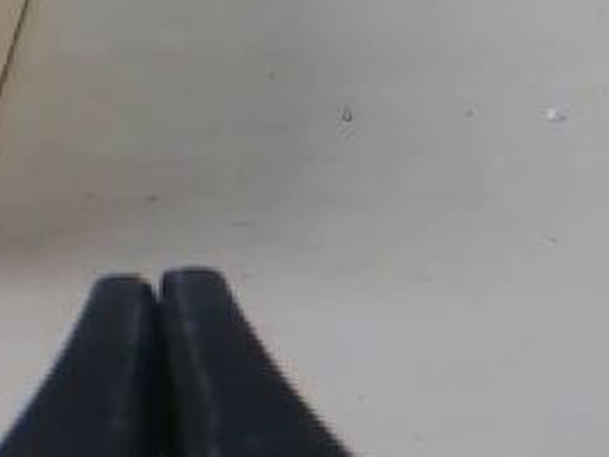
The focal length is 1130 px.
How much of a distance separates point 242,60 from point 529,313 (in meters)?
0.15

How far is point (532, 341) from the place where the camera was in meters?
0.35

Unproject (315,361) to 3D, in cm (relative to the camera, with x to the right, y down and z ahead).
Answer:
(0.3, 3.7, 33.7)

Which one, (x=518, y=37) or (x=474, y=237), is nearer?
(x=474, y=237)

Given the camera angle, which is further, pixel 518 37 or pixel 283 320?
pixel 518 37

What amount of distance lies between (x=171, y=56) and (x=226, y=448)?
14.69 inches

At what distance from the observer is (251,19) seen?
1.528ft

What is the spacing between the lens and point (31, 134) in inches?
16.14

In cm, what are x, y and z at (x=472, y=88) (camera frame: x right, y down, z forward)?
(6.2, -5.2, 43.0)

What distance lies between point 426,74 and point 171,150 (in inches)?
4.09

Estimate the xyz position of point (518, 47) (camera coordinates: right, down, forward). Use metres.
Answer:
(0.083, -0.071, 0.450)

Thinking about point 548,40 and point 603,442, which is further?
point 548,40

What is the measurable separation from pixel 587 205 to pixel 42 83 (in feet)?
0.67

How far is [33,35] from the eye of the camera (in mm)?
455

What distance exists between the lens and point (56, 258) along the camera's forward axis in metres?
0.37

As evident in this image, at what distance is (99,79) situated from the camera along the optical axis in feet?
1.42

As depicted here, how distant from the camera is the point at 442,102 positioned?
0.42 metres

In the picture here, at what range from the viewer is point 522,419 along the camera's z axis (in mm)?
328

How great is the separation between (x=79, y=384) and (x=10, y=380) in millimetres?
248

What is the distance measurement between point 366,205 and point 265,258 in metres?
0.04

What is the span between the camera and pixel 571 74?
43.7 cm
